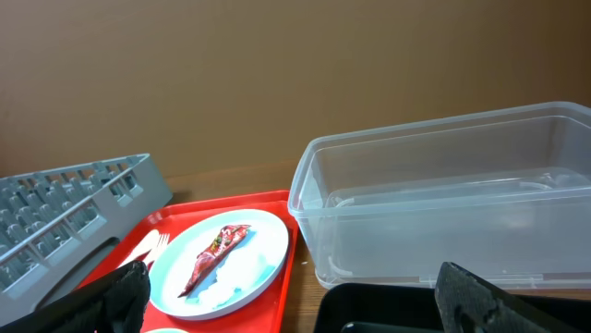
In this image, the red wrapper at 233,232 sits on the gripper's left.
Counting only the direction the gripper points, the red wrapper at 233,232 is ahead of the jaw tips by 11.0 inches.
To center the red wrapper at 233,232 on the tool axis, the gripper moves 3.4 inches to the left and 7.7 inches down.
